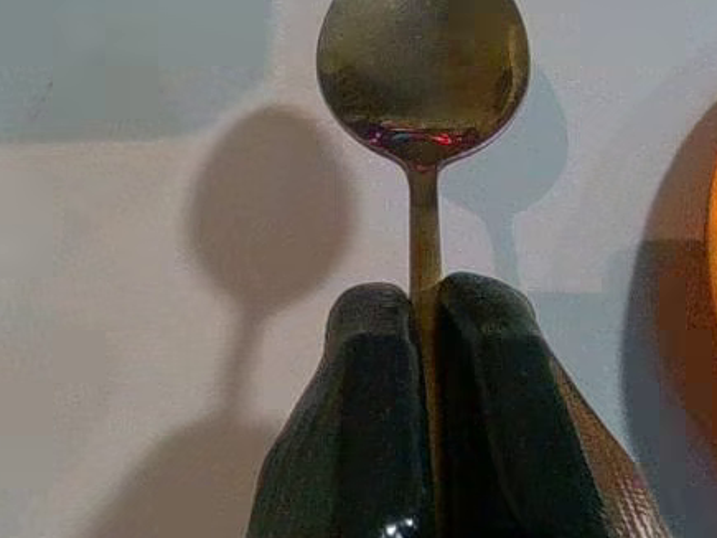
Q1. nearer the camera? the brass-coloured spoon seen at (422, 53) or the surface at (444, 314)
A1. The surface at (444, 314).

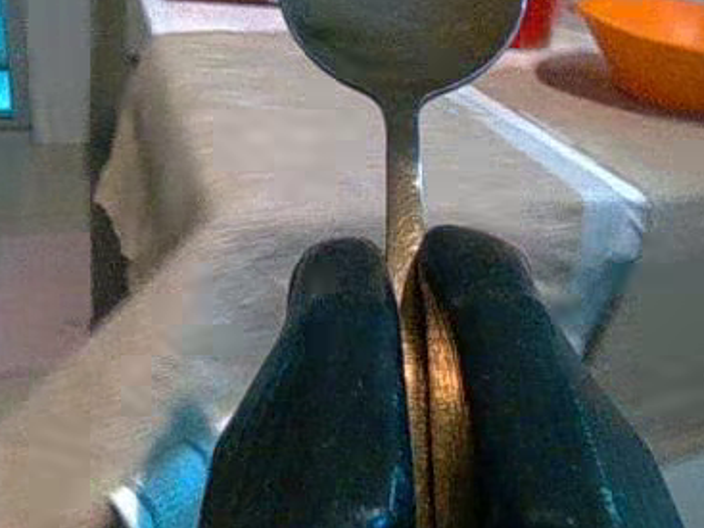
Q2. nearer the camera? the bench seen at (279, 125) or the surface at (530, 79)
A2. The bench seen at (279, 125).

